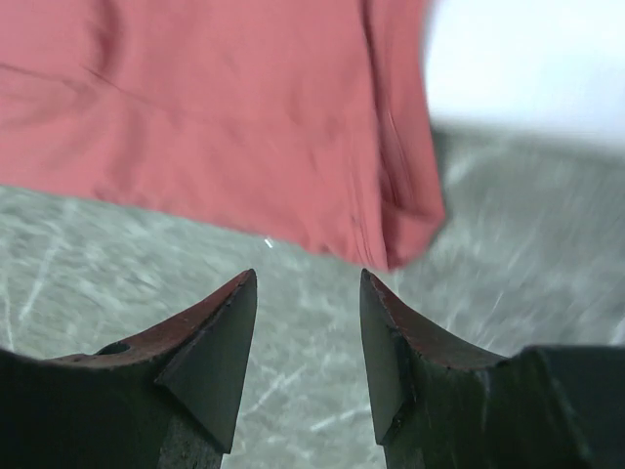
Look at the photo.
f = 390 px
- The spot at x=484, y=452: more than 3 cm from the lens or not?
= Yes
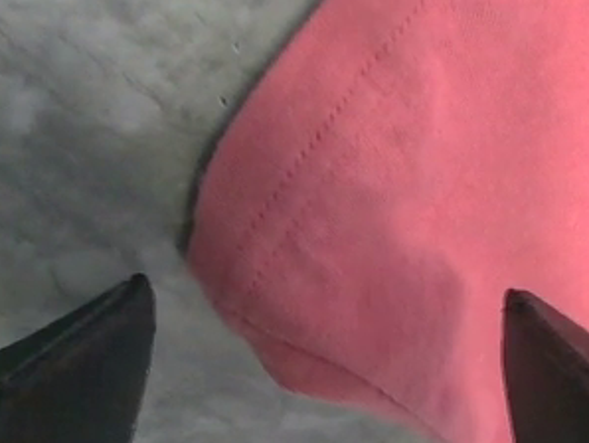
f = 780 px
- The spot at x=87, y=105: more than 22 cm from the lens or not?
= No
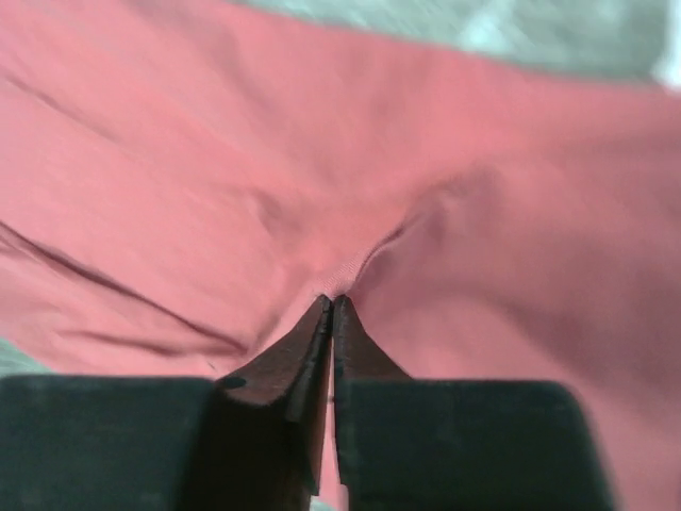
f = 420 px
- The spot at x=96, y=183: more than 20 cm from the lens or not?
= Yes
